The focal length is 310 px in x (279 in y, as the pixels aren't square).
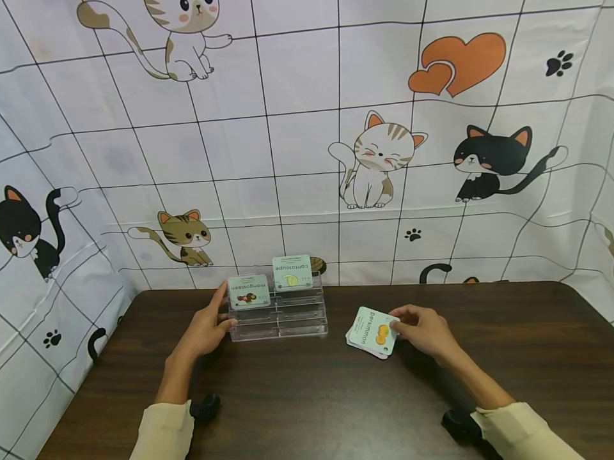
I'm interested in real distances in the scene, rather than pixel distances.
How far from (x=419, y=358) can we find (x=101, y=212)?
70.9 centimetres

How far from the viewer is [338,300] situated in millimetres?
722

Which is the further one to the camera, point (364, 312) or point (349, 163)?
point (364, 312)

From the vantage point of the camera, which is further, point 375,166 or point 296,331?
point 296,331

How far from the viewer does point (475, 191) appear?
0.607 metres

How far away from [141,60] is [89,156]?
0.232 meters

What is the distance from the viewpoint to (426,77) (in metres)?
0.482

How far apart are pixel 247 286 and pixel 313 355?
19.7 centimetres

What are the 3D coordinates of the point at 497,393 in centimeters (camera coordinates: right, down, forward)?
(25.5, 24.4, 43.7)

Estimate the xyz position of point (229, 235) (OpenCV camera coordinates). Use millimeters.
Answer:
(-171, 15, 659)

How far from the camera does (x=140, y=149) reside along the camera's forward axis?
53.8 cm

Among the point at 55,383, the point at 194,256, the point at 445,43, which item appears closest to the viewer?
the point at 445,43

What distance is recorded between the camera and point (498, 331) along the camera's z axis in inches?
24.52

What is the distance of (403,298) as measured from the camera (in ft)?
2.372

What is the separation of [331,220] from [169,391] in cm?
43.6

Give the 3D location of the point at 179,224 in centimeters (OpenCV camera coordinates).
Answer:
(-27.6, -1.2, 64.0)

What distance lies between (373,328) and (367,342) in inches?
1.21

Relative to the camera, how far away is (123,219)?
63.1cm

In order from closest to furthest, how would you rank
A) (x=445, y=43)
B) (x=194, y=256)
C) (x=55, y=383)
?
(x=445, y=43), (x=55, y=383), (x=194, y=256)

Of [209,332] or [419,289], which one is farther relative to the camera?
[419,289]

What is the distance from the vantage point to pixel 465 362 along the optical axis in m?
0.471

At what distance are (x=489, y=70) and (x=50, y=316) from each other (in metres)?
0.798

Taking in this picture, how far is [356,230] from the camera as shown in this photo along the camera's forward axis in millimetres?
653
